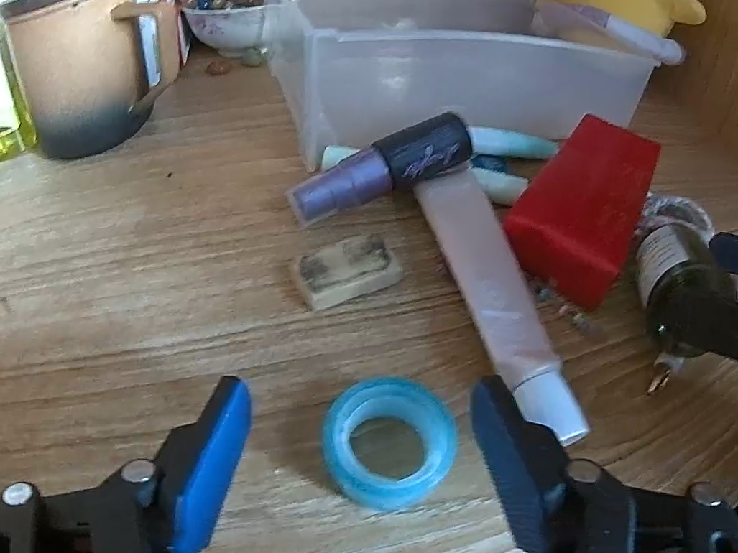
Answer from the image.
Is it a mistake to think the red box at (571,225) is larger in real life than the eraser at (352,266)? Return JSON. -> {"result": "no"}
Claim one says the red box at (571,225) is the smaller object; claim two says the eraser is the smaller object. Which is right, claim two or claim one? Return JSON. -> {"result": "claim two"}
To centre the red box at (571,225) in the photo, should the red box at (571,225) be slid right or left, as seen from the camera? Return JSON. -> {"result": "left"}
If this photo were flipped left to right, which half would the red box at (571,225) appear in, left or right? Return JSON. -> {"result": "left"}
